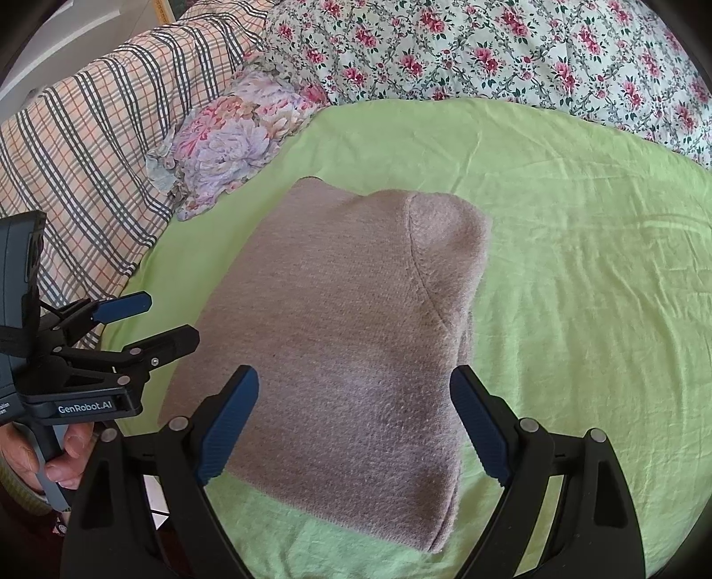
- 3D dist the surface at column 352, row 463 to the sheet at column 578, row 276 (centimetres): 25.1
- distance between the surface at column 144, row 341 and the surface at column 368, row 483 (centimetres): 15.0
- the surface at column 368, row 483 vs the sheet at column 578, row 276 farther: sheet at column 578, row 276
